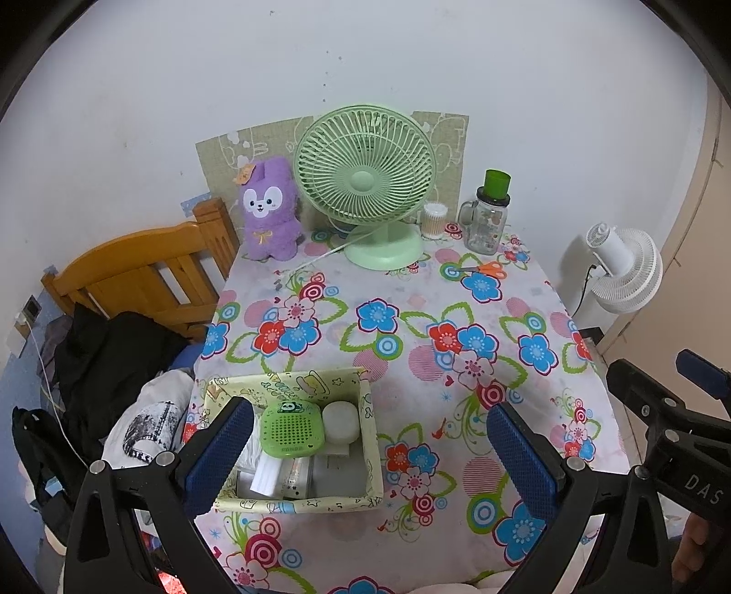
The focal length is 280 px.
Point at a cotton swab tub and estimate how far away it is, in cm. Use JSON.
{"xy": [434, 220], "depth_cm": 58.5}
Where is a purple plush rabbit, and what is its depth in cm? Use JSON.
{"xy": [269, 210], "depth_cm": 51.7}
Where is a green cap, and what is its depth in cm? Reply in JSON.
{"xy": [497, 183], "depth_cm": 45.7}
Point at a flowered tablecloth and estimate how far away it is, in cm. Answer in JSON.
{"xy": [411, 329], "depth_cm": 45.4}
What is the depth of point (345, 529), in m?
0.27
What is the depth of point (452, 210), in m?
0.65
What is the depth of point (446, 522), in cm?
26.9
